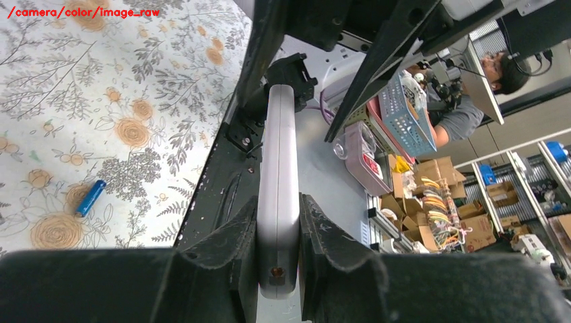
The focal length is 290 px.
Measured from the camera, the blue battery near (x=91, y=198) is 11.8in away.
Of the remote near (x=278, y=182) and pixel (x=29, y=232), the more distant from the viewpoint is pixel (x=29, y=232).
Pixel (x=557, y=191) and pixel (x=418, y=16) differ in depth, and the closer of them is pixel (x=418, y=16).
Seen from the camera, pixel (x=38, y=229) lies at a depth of 10.5in.
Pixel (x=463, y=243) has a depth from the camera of 116.9in.
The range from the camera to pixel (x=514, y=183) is 142.4in.
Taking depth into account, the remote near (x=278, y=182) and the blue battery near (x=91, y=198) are 10.7in apart.
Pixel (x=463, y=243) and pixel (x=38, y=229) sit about 137.1in from each other.
